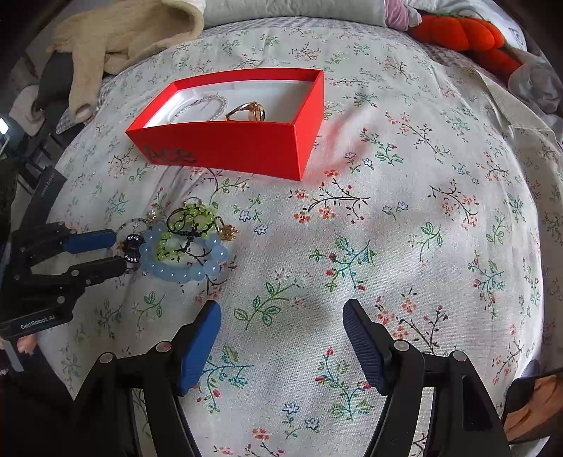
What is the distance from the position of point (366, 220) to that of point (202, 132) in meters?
0.139

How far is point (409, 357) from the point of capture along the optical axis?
64 mm

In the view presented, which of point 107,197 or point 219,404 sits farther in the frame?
point 107,197

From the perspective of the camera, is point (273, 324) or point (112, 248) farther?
point (112, 248)

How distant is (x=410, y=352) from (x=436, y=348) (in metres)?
0.074

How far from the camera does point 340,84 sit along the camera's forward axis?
0.211 metres

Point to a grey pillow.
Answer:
(281, 11)

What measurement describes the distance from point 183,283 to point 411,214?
179 mm

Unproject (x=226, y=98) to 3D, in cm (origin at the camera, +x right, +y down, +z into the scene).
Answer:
(-5.5, -14.7, 17.2)

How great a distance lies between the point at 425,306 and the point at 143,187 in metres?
0.284

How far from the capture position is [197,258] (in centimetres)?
15.3

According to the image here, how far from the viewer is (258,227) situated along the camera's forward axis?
0.159m

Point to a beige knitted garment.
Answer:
(123, 38)

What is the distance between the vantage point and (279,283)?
0.456 feet

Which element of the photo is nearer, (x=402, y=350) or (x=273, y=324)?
(x=402, y=350)

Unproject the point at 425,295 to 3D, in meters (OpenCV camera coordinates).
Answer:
(0.100, 0.033, 0.125)

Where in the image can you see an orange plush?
[464, 35]

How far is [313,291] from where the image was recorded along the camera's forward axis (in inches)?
5.39

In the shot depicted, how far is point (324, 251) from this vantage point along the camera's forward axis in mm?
143

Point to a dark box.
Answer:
(46, 186)

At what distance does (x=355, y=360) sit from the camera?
0.116m
